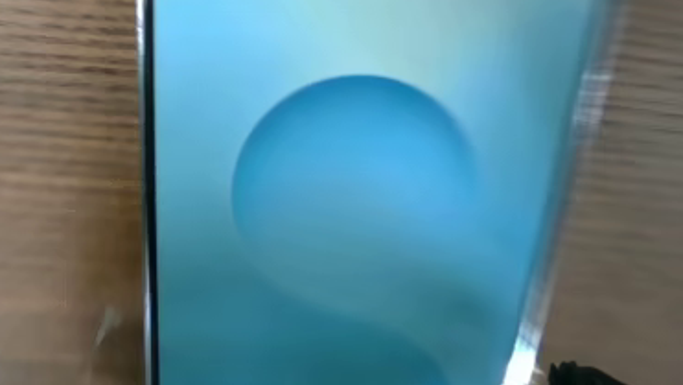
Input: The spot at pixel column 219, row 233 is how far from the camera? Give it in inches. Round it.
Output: It's about 4 in away.
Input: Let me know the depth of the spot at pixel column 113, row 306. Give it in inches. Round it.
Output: Maybe 4 in.
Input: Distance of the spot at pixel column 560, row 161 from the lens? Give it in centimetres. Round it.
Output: That's 10 cm.
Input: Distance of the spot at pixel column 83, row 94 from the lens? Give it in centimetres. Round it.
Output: About 10 cm from the camera.
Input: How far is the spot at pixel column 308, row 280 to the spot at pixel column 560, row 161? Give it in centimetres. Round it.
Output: 5 cm or so.
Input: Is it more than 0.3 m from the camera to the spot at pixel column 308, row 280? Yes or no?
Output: No.
